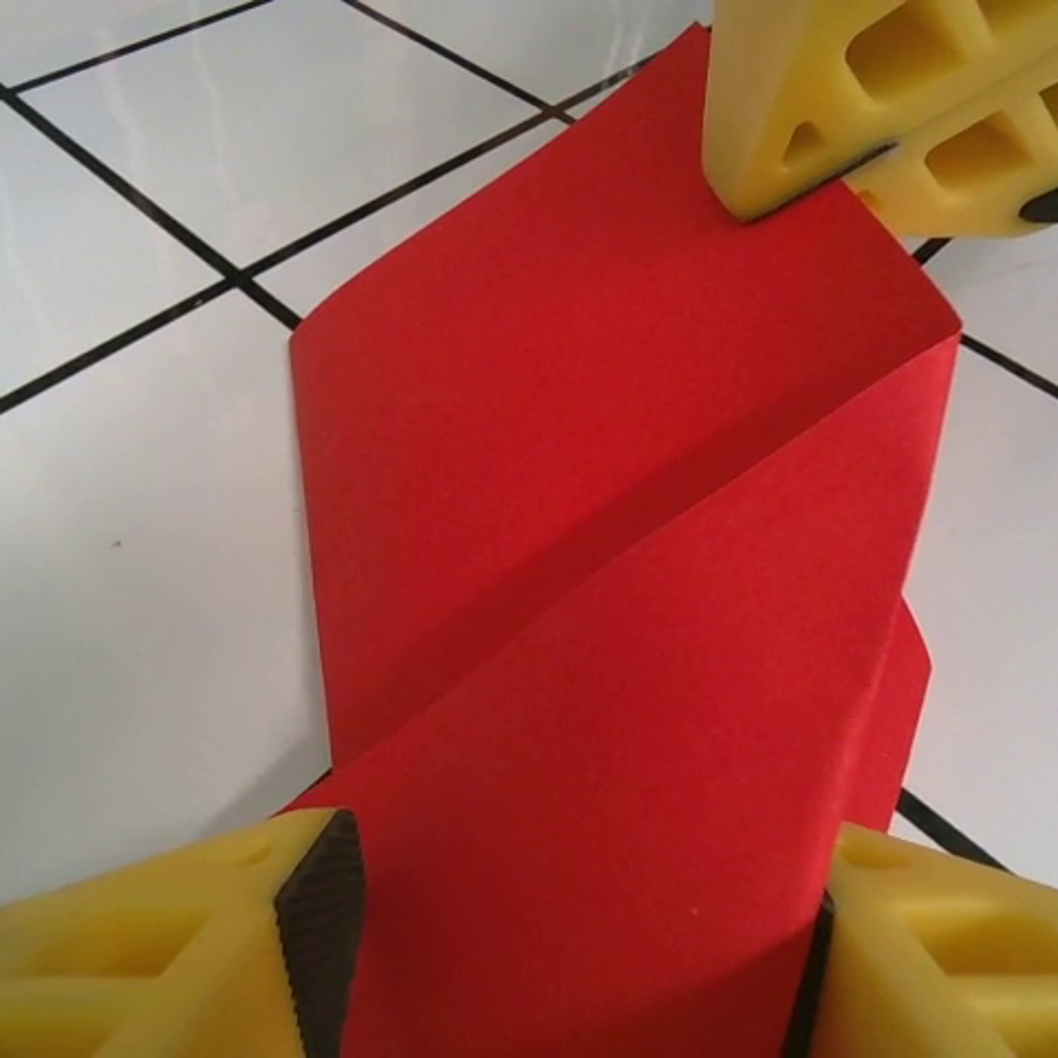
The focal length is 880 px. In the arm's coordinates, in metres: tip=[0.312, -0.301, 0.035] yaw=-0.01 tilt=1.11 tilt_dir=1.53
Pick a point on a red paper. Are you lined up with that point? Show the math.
Red paper: pixel (664, 474)
Where the gripper would land if lowered vertically: (557, 851)
Error right in the picture ≈ 0.013 m
Error up in the picture ≈ 0.042 m
Picture right, in the arm's axes = (cos(yaw), sin(yaw)) = (cos(-0.01), sin(-0.01)) = (1.000, -0.010)
Picture up, in the arm's axes = (-sin(yaw), cos(yaw)) = (0.010, 1.000)
Move = error right * picture right + error up * picture up = 0.013 * (1.000, -0.010) + 0.042 * (0.010, 1.000) = (0.013, 0.042) m
New position = tip + move = (0.312, -0.301) + (0.013, 0.042) = (0.325, -0.259) m
Distance to move = sqrt(0.013^2 + 0.042^2) = 0.044 m
Lined up (within 0.02 m)? 0.044 >= 0.02, so no
